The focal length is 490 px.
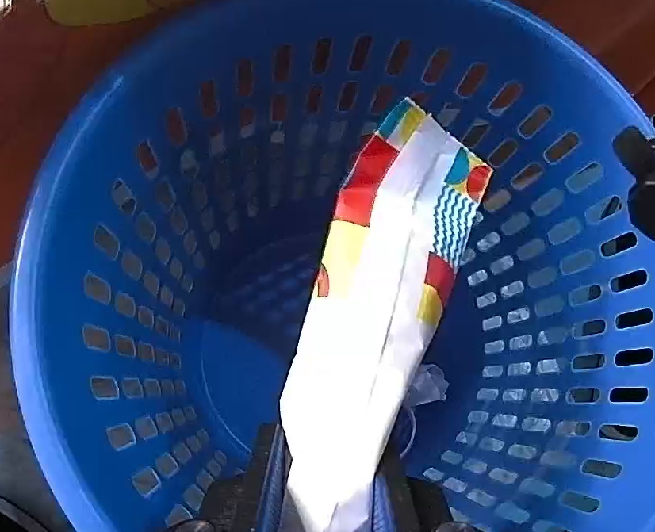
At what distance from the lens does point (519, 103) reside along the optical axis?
0.207 meters

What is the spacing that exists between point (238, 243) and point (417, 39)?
19.6 centimetres

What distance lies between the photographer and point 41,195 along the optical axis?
123mm

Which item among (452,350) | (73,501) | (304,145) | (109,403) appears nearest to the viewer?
(73,501)

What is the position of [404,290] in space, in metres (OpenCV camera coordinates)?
(0.019, 0.006, 0.121)

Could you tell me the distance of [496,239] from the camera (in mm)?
290

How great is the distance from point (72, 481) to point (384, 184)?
119mm

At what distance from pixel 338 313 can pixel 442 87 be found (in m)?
0.151

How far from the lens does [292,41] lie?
179 millimetres

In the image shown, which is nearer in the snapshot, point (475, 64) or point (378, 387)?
point (378, 387)

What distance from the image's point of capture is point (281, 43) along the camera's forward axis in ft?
0.582

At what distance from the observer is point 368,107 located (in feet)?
0.798

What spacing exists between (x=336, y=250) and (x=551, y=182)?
0.503 ft

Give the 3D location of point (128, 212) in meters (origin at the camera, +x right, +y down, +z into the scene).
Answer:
(-0.077, -0.022, 0.178)

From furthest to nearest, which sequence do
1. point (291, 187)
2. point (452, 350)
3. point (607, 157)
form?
point (452, 350), point (291, 187), point (607, 157)

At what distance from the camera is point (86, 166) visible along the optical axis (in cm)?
13.6

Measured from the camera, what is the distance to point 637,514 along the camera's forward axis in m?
0.136

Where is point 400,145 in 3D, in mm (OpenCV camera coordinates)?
(22, -36, 142)

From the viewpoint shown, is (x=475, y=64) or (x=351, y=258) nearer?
(x=351, y=258)

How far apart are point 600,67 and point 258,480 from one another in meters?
0.197

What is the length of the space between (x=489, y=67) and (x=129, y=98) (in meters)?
0.150

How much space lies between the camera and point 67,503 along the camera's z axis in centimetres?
10.4

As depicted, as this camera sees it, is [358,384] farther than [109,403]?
No
